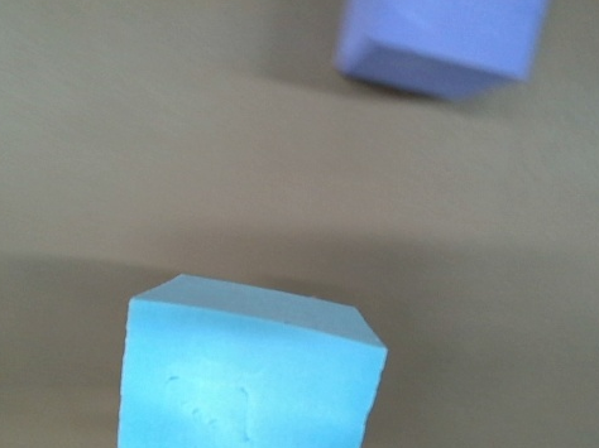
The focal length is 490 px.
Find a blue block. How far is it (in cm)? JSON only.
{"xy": [250, 384], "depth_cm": 11.7}
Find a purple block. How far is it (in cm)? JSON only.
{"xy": [439, 32], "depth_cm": 17.2}
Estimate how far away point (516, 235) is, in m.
0.258
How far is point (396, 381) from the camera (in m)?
0.270
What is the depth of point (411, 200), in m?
0.248
